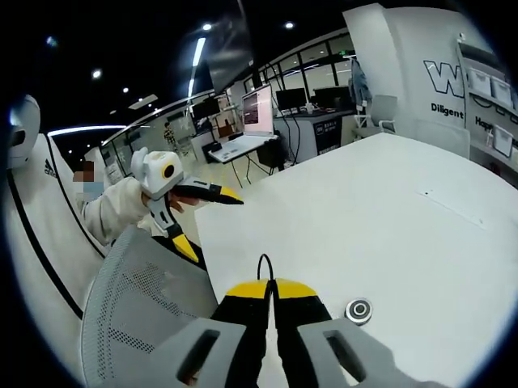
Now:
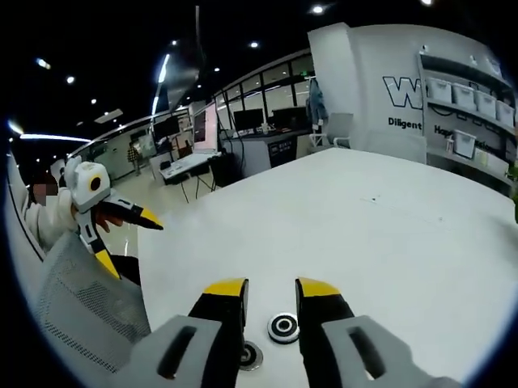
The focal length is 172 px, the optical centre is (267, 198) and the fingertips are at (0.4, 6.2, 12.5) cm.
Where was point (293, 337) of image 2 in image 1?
[365, 319]
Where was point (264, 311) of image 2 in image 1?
[340, 296]
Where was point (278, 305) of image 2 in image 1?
[352, 291]
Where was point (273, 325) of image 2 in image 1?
[351, 308]
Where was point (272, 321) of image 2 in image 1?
[350, 305]
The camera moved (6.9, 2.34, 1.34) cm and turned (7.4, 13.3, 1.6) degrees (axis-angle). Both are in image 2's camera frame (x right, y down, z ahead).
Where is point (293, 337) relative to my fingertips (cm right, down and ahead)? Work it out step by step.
Match in image 1: (365, 319)
Lens distortion: too large to triangulate
Depth by eye: about 15.1 cm
Right of the camera: about 3.0 cm
Down from the camera: about 16.4 cm
From the fingertips = (right, down, depth) - fingertips = (3.0, 16.4, 15.1) - (0.4, 6.2, 12.5) = (2.6, 10.2, 2.6) cm
If I closed now, would that point be between the fingertips? no
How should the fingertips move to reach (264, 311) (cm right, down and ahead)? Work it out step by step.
Match in image 1: (340, 296)
Lens distortion: too large to triangulate
Depth by eye: about 20.4 cm
Right of the camera: about -0.5 cm
Down from the camera: about 16.0 cm
From the fingertips = (right, down, depth) - fingertips = (-0.5, 16.0, 20.4) - (0.4, 6.2, 12.5) = (-0.9, 9.8, 7.9) cm
If I closed now, would that point be between the fingertips? no
